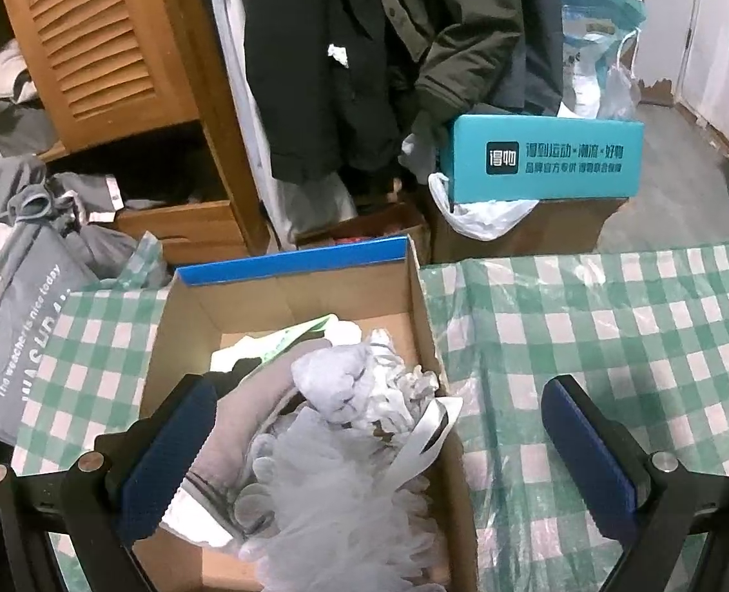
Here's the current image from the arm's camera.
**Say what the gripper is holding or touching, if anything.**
Nothing that can be seen.

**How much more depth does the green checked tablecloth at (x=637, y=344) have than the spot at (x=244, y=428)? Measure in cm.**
That's about 10.7 cm.

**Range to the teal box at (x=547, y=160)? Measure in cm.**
Its depth is about 53.3 cm.

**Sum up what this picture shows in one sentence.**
A cardboard box of soft grey and white items stands on a checked cover in a cluttered room, with gripper jaws in the foreground.

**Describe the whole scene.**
An open cardboard box holding a pale mesh bath puff and some soft, cloth-like items sits on a green and white checked cover, with dark gripper jaws reaching in from the bottom of the view. Behind it are hanging dark clothes, a turquoise box with Chinese writing and a wooden cabinet with a slatted door. Grey fabric items are piled on the left.

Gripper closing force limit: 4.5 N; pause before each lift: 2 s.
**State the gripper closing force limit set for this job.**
The gripper closing force limit is 4.5 N.

